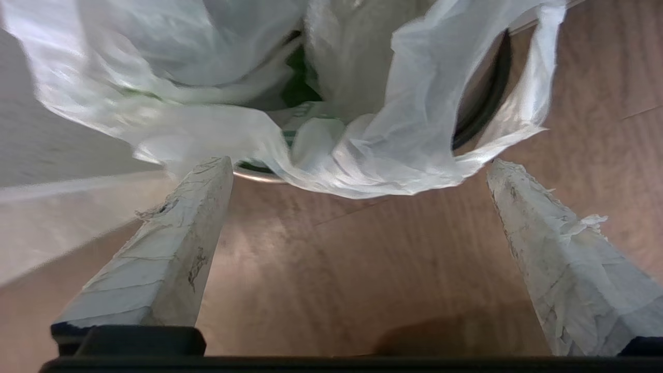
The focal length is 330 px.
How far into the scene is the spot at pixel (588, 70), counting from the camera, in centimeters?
~34.8 cm.

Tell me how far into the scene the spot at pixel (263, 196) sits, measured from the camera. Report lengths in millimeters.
~541 mm.

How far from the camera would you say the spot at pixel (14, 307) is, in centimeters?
~93.4 cm.

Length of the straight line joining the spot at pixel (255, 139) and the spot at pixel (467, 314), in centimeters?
~38.8 cm.

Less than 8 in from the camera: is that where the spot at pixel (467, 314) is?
Nope.

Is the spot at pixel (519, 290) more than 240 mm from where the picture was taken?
Yep.

